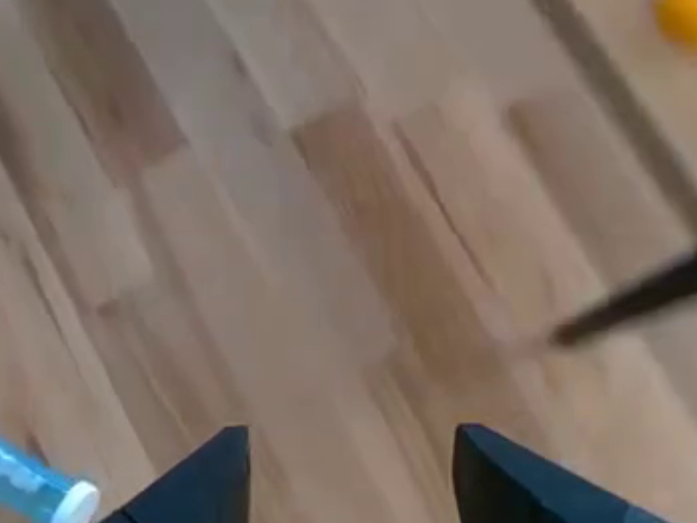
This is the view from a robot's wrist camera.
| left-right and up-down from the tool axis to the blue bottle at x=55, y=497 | left by 12.0 cm, then down by 10.9 cm |
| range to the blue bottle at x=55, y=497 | 28.5 cm |
